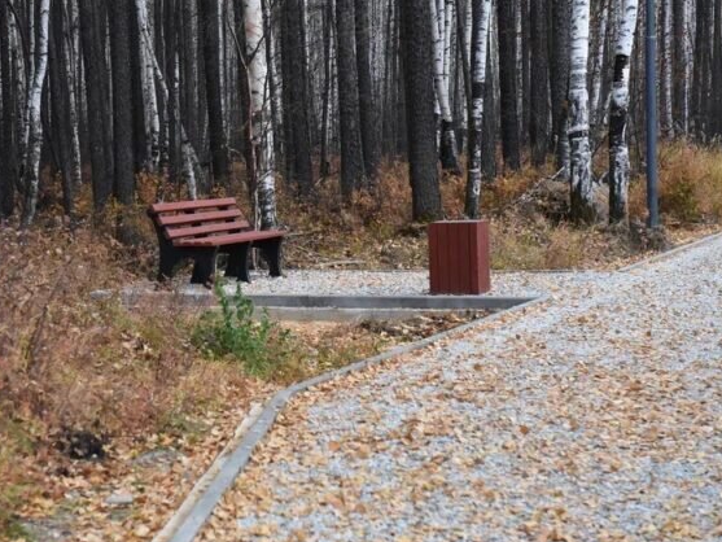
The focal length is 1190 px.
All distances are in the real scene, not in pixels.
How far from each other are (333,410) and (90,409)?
1.65m

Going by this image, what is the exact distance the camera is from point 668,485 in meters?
6.31

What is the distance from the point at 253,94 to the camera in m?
15.2

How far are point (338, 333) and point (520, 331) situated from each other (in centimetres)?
164

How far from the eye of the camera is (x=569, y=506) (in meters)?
5.98

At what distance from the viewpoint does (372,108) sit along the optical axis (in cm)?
2474

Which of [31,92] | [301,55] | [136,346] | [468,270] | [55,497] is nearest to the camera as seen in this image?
[55,497]

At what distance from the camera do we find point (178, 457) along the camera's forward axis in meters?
6.96

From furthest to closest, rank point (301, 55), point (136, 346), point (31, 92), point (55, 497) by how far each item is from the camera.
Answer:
point (301, 55)
point (31, 92)
point (136, 346)
point (55, 497)

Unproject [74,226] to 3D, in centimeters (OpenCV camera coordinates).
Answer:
(-409, -64, 1671)

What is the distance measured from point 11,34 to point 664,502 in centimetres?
2363

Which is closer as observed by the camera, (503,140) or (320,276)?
(320,276)

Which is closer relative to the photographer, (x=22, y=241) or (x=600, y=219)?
(x=22, y=241)

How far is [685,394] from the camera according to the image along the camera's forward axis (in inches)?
323

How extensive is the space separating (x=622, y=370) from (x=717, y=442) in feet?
6.29

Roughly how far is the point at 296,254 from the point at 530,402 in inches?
355

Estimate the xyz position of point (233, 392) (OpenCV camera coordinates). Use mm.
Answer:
(-906, 864, 8437)

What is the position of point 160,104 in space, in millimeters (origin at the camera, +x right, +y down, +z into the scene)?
(-4661, -3872, 27261)

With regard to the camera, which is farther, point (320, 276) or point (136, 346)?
point (320, 276)

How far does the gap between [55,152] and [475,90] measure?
10.9m

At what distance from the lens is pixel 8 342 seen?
7.28m

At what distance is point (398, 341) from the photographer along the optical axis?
10.9 meters

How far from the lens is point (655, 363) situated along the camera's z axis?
915 cm
